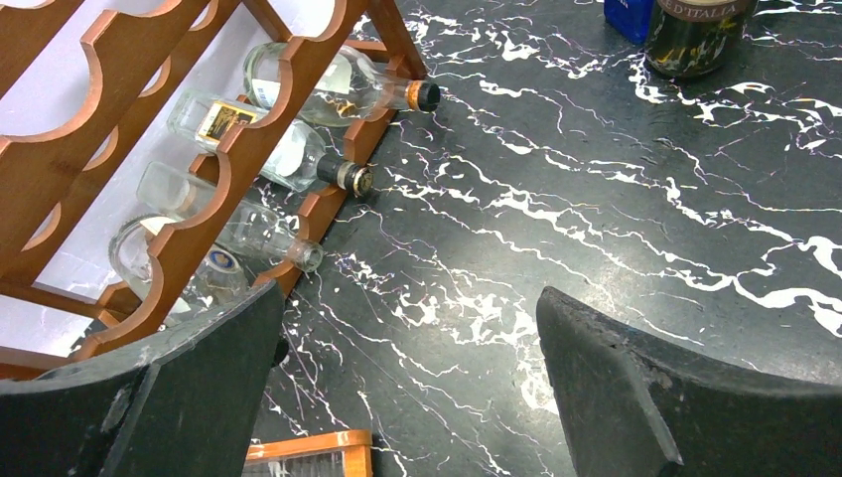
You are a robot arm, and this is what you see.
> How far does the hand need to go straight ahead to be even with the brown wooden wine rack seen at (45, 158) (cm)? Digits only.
11.0
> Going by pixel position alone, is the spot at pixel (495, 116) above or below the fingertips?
above
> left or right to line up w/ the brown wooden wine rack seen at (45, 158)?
left
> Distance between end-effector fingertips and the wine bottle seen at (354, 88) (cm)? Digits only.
42.4
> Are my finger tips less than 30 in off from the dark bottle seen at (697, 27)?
yes
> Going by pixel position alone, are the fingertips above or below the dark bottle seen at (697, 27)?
below
